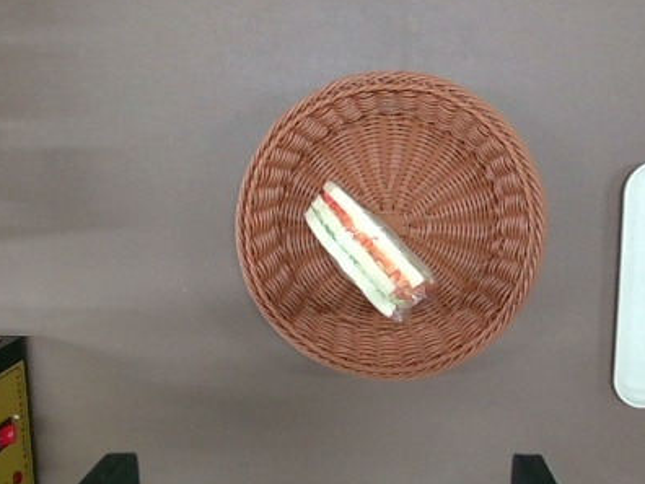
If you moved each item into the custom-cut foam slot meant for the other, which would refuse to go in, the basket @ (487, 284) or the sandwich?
the basket
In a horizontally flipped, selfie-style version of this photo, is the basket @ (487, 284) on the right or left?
left
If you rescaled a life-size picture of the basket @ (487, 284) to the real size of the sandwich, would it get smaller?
yes
